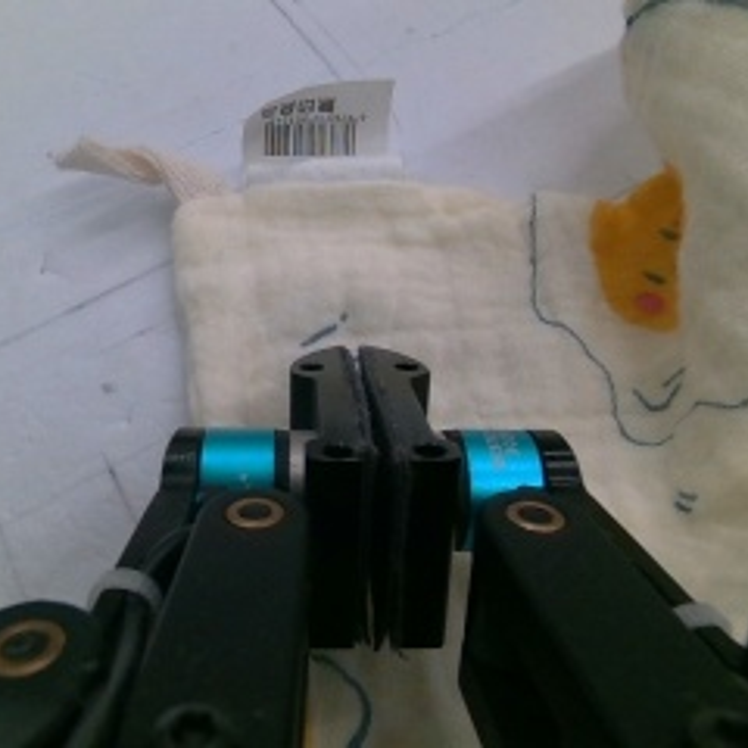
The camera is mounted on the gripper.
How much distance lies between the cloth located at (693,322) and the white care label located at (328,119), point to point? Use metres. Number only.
0.077
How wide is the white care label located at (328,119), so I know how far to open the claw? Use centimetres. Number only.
1.3
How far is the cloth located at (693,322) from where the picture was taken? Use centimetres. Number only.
10.3
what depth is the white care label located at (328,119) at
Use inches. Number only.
5.4
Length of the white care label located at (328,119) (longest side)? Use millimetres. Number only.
30
